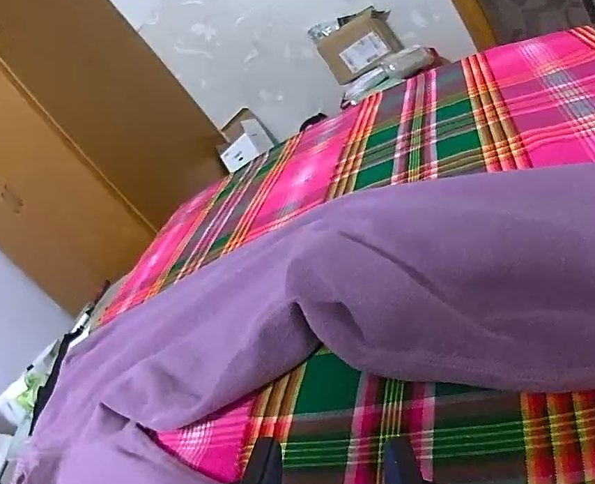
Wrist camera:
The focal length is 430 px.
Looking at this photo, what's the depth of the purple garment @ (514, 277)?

18.3 centimeters

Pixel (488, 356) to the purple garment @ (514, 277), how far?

4.6 centimeters

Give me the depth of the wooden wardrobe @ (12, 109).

101.8 centimeters

